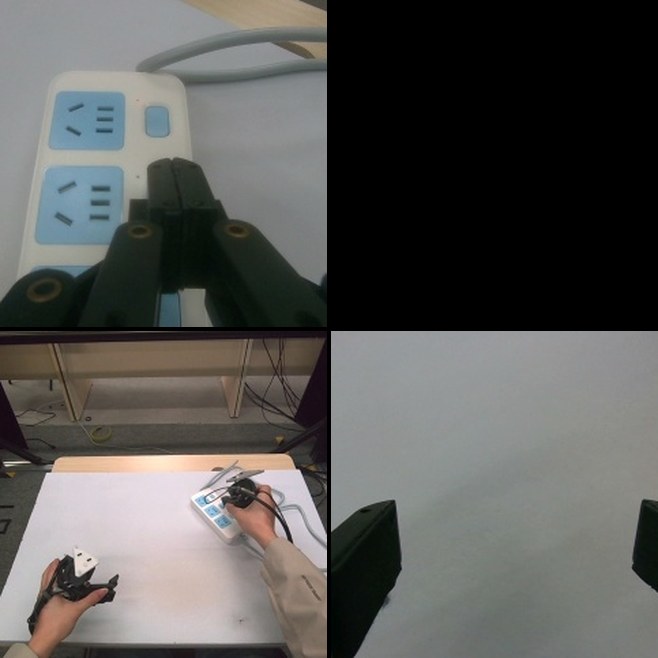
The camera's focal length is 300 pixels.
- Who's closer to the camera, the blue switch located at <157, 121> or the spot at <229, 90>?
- The blue switch located at <157, 121>
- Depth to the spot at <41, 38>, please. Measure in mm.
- 199 millimetres
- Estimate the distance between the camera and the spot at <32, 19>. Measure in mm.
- 207 millimetres
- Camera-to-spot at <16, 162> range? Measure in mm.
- 157 millimetres
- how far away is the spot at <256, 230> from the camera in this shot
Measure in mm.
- 73 millimetres
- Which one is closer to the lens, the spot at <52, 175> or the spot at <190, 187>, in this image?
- The spot at <190, 187>
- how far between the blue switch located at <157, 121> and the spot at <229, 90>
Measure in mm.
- 74 millimetres
